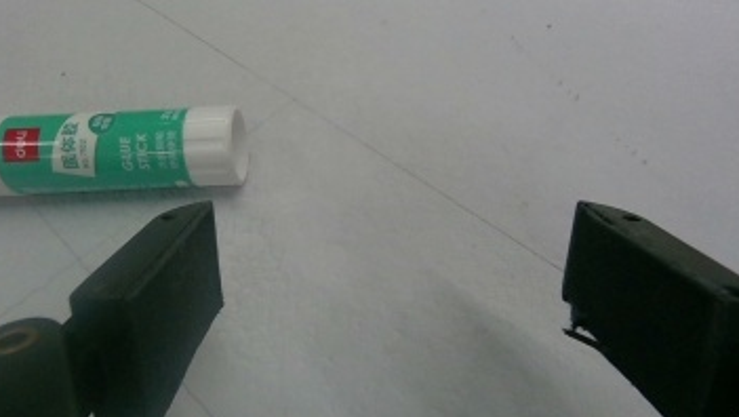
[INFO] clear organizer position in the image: not visible
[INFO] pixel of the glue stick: (78, 148)
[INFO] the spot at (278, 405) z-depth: 11.6 cm
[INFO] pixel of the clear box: not found
